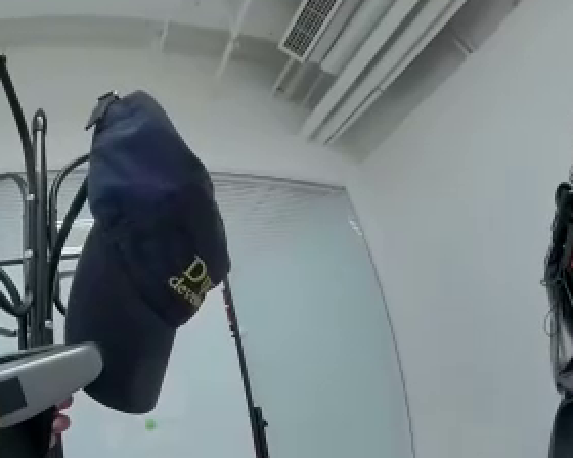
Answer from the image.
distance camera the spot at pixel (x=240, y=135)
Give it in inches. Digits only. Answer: 81.4
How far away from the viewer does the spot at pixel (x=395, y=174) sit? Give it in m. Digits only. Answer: 2.256
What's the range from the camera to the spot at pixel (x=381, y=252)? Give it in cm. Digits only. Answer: 221.4
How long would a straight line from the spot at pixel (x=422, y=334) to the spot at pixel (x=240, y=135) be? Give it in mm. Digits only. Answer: 1627
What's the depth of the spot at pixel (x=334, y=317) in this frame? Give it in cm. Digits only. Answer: 176.6
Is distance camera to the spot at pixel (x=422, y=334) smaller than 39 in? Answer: Nope
